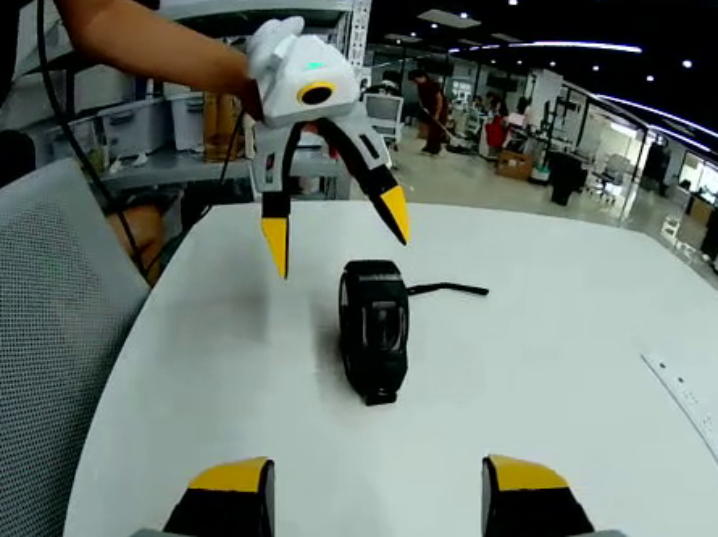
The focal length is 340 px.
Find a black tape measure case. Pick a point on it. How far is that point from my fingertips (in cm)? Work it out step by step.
Where the fingertips would meet: at (392, 455), depth: about 12.5 cm
Black tape measure case: at (373, 292), depth: about 23.3 cm
Forward = object depth - fingertip depth = 23.3 - 12.5 = 10.8 cm
Right of the fingertips: about -1.0 cm
Down from the fingertips: about -6.7 cm
Straight-line distance = sqrt(forward^2 + right^2 + down^2) = sqrt(10.8^2 + (-1.0)^2 + (-6.7)^2) = 12.7 cm
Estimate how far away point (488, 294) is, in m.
0.392
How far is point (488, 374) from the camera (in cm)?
28.4
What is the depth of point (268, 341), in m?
0.289
